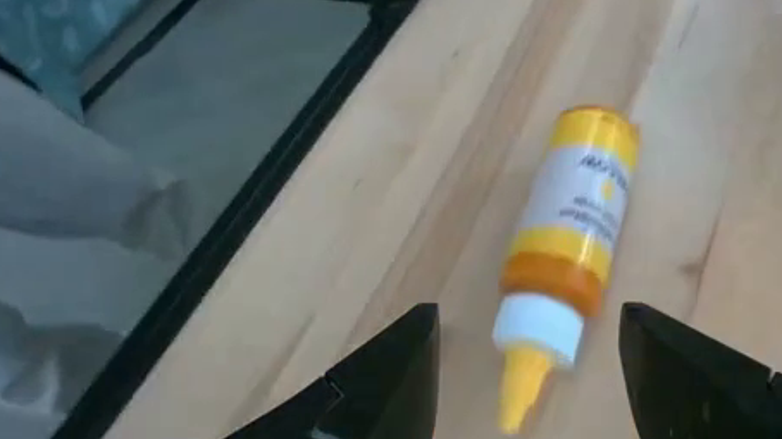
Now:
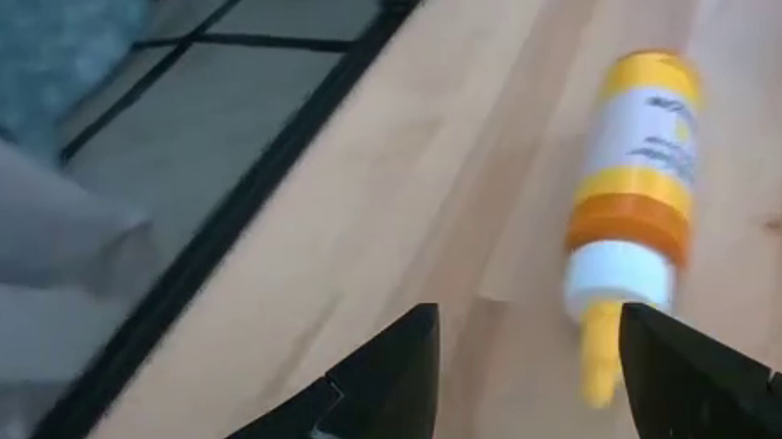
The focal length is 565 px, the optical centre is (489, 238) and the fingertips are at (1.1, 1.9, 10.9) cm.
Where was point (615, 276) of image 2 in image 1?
[534, 328]
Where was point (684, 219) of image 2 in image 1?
[599, 275]
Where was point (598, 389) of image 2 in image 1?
[511, 422]
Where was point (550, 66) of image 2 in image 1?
[518, 94]
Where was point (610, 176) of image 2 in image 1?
[539, 234]
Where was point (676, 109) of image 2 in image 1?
[606, 169]
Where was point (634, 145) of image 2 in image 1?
[564, 205]
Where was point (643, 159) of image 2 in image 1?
[568, 220]
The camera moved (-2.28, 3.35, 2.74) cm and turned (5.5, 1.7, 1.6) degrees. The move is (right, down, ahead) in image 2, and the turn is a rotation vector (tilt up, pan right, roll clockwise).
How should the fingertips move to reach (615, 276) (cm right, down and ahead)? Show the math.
In image 1: (534, 328)
Lens distortion: small
With the camera's turn undone = (534, 328) rotated by (-5.5, -1.7, -1.6) degrees = (521, 383)
Parallax in y = 383 − 276 = 107 px
Pixels from centre = 383 − 238 = 145 px
Depth = (focal length × move down − pixels from centre × move ahead) / parallax = (565 × 3.35 − 145 × 2.74) / 107 = (1892.75 − 397.3) / 107 = 1495.45 / 107 = 14.0 cm
Right of the camera = (x − centre x) × depth / focal length = (615 − 489) × 14.0 / 565 = 3.1 cm
Down from the camera = (y − centre y) × depth / focal length = (276 − 238) × 14.0 / 565 = 0.9 cm
Offset = (right, down, depth) − fingertips = (3.1, 0.9, 14.0) − (1.1, 1.9, 10.9) = (2.0, -1.0, 3.1) cm
Is that point where the fingertips would close? no
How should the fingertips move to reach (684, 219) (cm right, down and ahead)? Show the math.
In image 1: (599, 275)
Lens distortion: small
With the camera's turn undone = (599, 275) rotated by (-5.5, -1.7, -1.6) degrees = (585, 327)
Parallax in y = 327 − 219 = 108 px
Pixels from centre = 327 − 238 = 89 px
Depth = (focal length × move down − pixels from centre × move ahead) / parallax = (565 × 3.35 − 89 × 2.74) / 108 = (1892.75 − 243.86) / 108 = 1648.89 / 108 = 15.3 cm
Right of the camera = (x − centre x) × depth / focal length = (684 − 489) × 15.3 / 565 = 5.3 cm
Down from the camera = (y − centre y) × depth / focal length = (219 − 238) × 15.3 / 565 = -0.5 cm
Offset = (right, down, depth) − fingertips = (5.3, -0.5, 15.3) − (1.1, 1.9, 10.9) = (4.2, -2.4, 4.4) cm
Is that point where the fingertips would close? no
